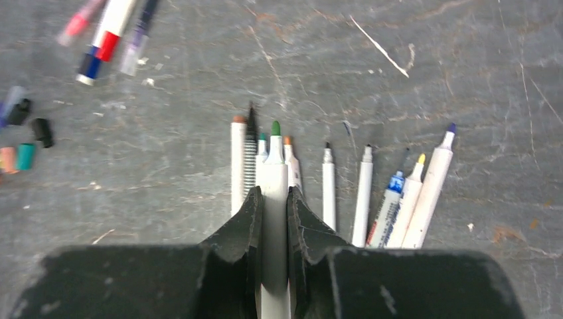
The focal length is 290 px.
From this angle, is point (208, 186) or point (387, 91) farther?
point (208, 186)

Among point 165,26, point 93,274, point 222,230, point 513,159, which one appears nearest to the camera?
point 93,274

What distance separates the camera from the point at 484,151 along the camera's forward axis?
0.206 metres

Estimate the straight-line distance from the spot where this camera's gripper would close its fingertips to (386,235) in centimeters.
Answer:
11.1

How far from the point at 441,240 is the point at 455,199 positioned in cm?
3.3

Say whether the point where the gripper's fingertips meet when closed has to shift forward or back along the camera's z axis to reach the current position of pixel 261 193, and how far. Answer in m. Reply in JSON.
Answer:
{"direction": "back", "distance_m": 0.020}

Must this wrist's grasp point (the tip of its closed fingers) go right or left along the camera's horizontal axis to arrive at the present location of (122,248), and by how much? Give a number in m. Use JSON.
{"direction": "left", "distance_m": 0.017}

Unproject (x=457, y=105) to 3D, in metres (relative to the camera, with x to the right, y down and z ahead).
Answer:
(0.132, -0.041, 0.212)

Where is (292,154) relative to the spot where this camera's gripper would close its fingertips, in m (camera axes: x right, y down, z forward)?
(0.012, -0.022, 0.093)

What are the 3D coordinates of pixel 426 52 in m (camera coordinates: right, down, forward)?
(0.113, -0.083, 0.219)

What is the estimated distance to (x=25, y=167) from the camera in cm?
33.4

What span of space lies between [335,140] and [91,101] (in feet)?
0.879

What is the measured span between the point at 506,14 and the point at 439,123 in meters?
0.089

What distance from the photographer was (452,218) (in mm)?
212

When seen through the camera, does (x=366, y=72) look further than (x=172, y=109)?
No

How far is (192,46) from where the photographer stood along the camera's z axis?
0.911 feet

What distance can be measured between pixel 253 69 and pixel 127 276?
0.246 m

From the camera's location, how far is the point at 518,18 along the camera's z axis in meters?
0.203

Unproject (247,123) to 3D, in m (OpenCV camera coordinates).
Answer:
(-0.028, -0.032, 0.256)

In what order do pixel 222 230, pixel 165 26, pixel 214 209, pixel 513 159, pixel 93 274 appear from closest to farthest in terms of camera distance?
1. pixel 93 274
2. pixel 222 230
3. pixel 513 159
4. pixel 214 209
5. pixel 165 26

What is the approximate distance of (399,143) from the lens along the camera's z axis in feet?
0.731

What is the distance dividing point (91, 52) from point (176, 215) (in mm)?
198

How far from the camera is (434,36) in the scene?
21.8cm

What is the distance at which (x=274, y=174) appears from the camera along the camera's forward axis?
5.13 inches

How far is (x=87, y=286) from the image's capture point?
1.23 inches

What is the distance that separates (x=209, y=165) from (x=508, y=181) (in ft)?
0.784
